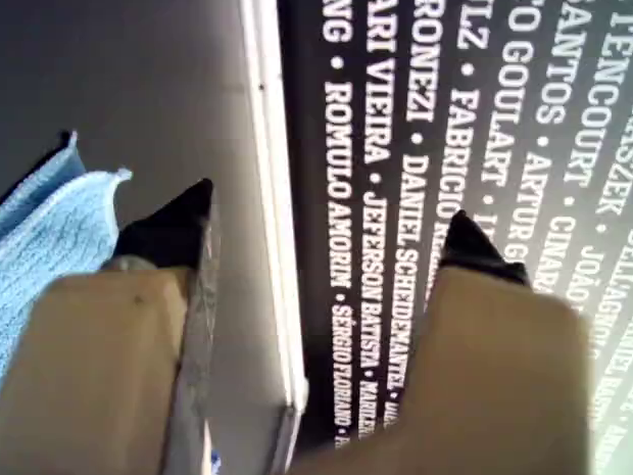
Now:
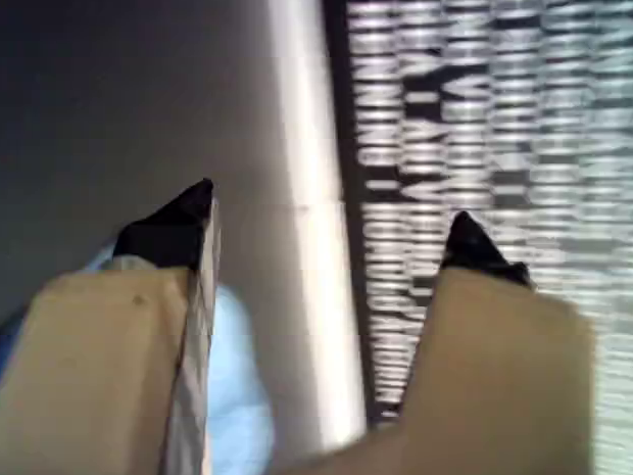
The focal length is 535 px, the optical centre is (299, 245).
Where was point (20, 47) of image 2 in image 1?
out of view
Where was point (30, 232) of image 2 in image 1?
out of view
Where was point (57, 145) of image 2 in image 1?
out of view
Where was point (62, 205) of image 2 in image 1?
out of view
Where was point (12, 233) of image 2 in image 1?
out of view
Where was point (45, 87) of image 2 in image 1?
out of view
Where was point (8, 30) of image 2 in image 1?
out of view
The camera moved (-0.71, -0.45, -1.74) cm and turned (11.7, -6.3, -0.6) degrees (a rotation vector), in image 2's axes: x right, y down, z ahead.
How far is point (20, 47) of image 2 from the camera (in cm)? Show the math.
Same point in image 1: out of view, so can't triangulate
Estimated depth: about 23.5 cm
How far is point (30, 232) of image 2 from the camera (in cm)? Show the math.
Same point in image 1: out of view, so can't triangulate
Estimated depth: about 24.4 cm
